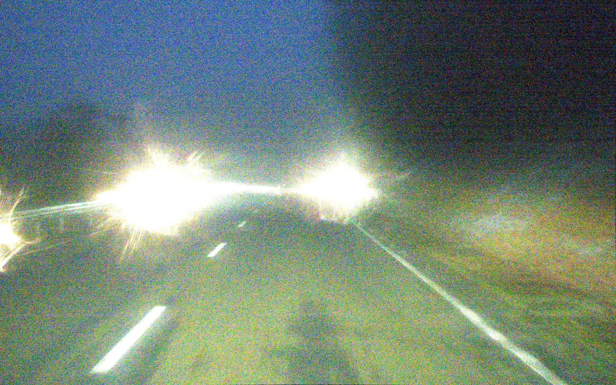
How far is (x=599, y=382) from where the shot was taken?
820 cm

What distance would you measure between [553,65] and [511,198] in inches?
182

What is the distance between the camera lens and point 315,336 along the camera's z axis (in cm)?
1047

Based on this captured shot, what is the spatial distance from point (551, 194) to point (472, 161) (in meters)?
19.8

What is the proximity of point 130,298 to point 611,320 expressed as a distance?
5770mm

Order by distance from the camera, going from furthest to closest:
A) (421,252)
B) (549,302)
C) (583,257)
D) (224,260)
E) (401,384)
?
(421,252), (224,260), (583,257), (549,302), (401,384)

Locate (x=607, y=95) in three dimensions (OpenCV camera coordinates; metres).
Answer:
(6.05, -1.86, 22.08)

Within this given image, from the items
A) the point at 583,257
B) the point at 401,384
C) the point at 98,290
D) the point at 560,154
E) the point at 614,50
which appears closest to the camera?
the point at 401,384

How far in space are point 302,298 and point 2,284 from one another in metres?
4.47

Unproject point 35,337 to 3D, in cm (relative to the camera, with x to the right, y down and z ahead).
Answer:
(-257, 140, 1046)

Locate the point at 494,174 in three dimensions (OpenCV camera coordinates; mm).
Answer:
(5485, -425, 31970)

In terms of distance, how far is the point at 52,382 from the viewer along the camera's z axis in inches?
314

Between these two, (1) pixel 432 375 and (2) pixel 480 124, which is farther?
(2) pixel 480 124

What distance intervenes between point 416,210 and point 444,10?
797cm

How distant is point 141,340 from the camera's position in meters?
10.1

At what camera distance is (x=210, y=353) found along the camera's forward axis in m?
9.42

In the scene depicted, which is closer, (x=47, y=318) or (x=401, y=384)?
(x=401, y=384)

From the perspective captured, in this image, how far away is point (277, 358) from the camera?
9.27 metres

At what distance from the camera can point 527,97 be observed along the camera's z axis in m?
32.7

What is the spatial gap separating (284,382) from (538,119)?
1013 inches

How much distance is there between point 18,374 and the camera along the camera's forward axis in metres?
8.32

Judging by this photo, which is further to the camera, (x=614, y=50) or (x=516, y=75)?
(x=516, y=75)

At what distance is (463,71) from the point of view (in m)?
44.9
